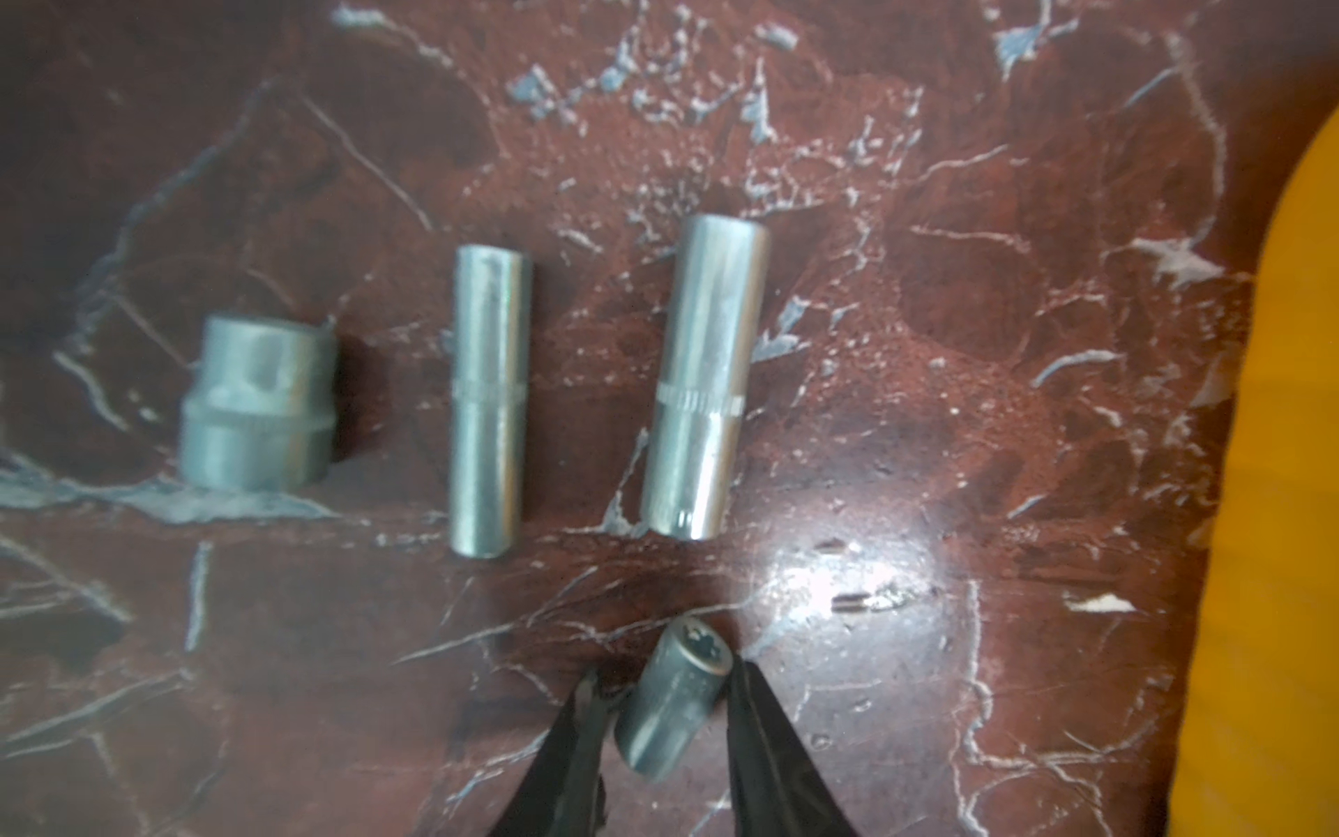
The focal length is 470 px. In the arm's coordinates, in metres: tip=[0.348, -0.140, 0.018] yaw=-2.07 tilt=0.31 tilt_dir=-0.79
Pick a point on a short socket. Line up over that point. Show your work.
Short socket: pixel (675, 695)
Spot straight below the gripper: (669, 683)
Offset right in the image ≈ 0.000 m
Offset up in the image ≈ 0.004 m
Image right, in the arm's axes = (cos(yaw), sin(yaw)) = (cos(-2.07), sin(-2.07)) = (-0.479, -0.878)
Image up, in the arm's axes = (-sin(yaw), cos(yaw)) = (0.878, -0.479)
Move = offset right * image right + offset up * image up = 0.000 * (-0.479, -0.878) + 0.004 * (0.878, -0.479) = (0.004, -0.002) m
New position = tip + move = (0.348, -0.140) + (0.004, -0.002) = (0.352, -0.142) m
Distance to move = sqrt(0.004^2 + (-0.002)^2) = 0.004 m
Already lined up (within 0.02 m)? 0.004 < 0.02, so yes
